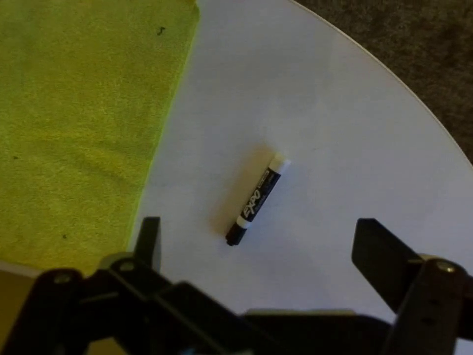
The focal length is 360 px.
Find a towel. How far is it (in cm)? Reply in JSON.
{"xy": [36, 128], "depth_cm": 41.2}
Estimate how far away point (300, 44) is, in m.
0.366
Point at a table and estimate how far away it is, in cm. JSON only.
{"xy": [331, 113], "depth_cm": 38.7}
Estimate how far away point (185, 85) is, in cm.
38.8
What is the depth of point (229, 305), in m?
0.480
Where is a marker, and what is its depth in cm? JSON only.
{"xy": [258, 198], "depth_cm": 41.7}
